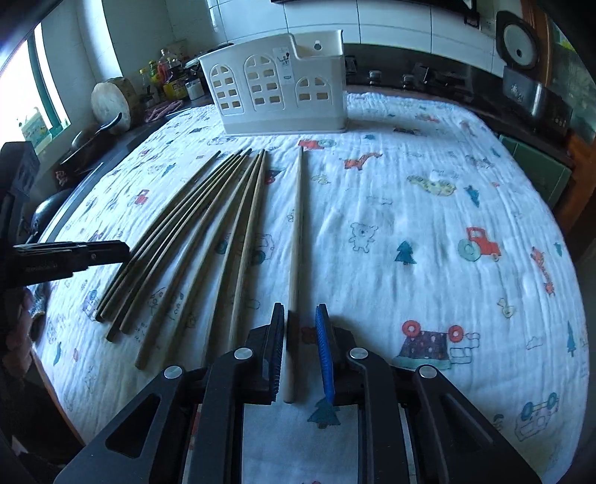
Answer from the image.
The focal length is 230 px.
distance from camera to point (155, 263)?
Close to 166 mm.

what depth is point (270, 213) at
Roughly 185 mm.

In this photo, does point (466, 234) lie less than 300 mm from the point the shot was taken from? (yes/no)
yes

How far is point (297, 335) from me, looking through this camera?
It's 123 mm away.

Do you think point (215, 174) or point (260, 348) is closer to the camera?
That would be point (260, 348).

